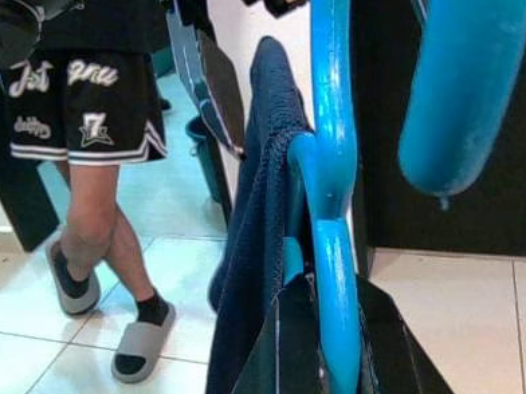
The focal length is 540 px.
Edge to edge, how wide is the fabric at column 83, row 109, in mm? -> about 271 millimetres
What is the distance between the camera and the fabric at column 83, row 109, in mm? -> about 952 millimetres
